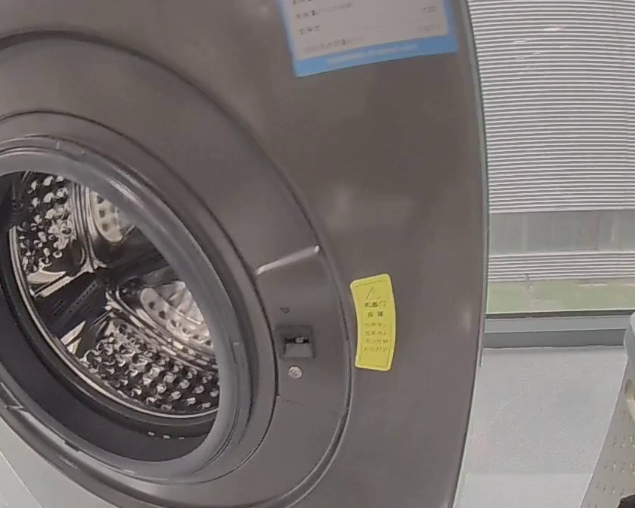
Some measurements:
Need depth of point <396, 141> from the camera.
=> 6.7 inches
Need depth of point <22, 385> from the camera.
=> 12.8 inches
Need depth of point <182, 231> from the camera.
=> 8.3 inches
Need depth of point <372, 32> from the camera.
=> 6.1 inches
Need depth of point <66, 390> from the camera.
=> 14.6 inches
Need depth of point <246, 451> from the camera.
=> 10.4 inches
